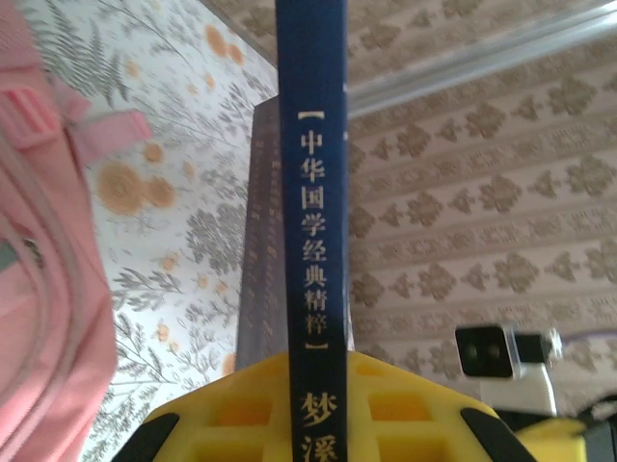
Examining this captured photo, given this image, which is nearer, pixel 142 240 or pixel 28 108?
pixel 28 108

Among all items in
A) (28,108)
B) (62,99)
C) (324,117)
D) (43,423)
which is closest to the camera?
(324,117)

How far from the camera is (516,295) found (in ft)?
2.076

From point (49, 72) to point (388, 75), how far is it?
61.5 centimetres

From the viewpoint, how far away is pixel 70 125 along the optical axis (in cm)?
28.4

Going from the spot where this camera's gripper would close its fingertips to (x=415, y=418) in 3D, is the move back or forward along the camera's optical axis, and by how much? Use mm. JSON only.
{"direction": "back", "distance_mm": 23}

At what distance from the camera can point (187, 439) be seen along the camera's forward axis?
58 mm

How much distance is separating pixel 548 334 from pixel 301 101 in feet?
0.986

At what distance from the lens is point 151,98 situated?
0.367 m

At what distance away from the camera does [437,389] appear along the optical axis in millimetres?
70

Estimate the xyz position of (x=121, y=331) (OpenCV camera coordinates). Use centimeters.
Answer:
(-15.1, 7.9, 29.6)

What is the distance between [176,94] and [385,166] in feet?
1.555

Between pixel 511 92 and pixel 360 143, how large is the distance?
29.6 cm

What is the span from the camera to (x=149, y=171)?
1.146ft

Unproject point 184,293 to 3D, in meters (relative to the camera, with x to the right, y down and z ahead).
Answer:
(-0.122, 0.059, 0.361)

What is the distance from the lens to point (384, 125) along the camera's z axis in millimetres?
782

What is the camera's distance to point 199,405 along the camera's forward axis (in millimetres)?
67

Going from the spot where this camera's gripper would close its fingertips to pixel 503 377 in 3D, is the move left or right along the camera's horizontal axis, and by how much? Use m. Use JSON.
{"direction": "right", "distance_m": 0.134}

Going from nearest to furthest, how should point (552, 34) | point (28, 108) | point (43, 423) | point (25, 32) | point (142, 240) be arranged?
point (43, 423)
point (28, 108)
point (25, 32)
point (142, 240)
point (552, 34)

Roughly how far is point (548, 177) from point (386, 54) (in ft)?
1.168

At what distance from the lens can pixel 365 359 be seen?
0.084 metres

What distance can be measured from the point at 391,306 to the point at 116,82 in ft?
1.920

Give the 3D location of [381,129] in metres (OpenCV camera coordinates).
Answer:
(0.145, -0.214, 0.785)

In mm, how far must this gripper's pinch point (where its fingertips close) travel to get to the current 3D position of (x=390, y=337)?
666

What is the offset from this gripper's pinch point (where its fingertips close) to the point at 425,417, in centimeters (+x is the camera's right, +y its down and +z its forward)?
(1.9, -0.1, -2.6)

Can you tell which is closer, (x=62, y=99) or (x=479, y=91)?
(x=62, y=99)
